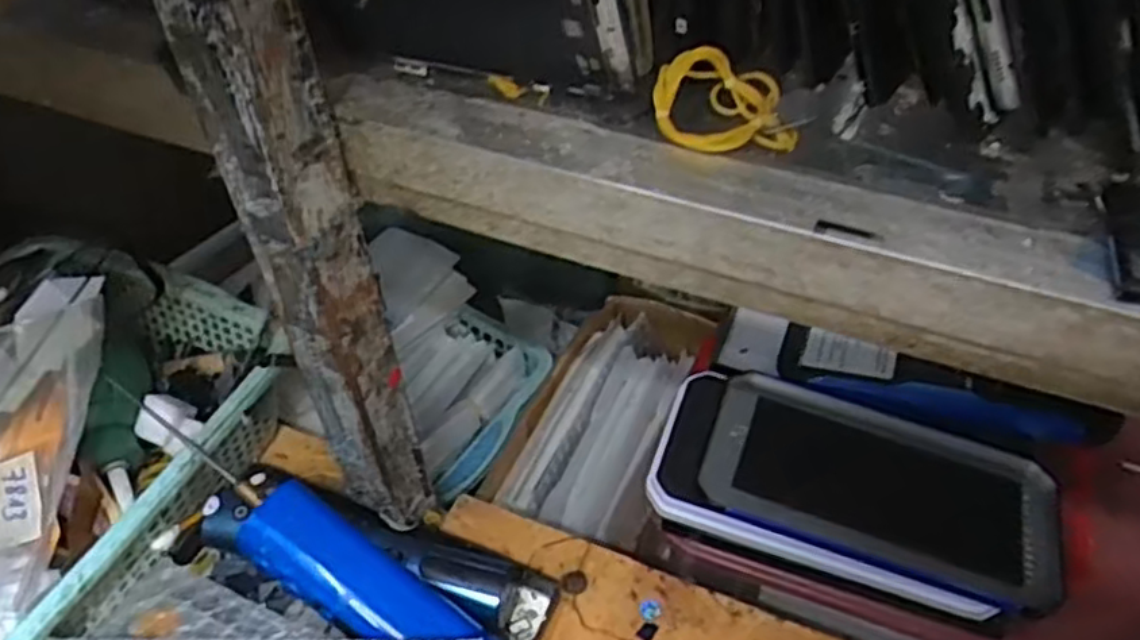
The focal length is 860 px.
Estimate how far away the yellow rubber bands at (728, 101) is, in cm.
27.3
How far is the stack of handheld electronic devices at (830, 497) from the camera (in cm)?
45.2
